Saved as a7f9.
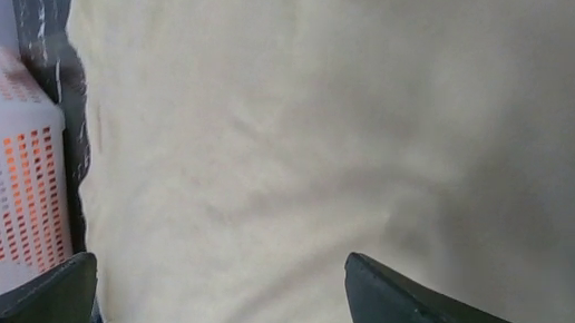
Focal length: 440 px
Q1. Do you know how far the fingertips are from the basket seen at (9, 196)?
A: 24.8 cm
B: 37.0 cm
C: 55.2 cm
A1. B

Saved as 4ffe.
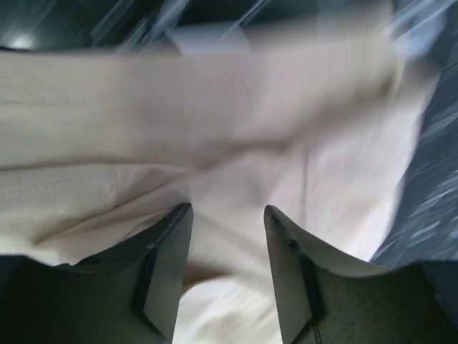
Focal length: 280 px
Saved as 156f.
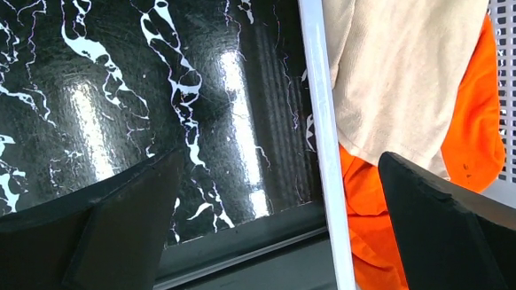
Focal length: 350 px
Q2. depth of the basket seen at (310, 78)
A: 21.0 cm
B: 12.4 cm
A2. A

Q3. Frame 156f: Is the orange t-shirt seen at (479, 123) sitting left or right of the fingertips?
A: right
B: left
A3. A

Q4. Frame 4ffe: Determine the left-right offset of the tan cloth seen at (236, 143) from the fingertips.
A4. 0.5 cm right

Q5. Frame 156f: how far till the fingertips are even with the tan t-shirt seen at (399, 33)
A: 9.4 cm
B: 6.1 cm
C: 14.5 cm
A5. C

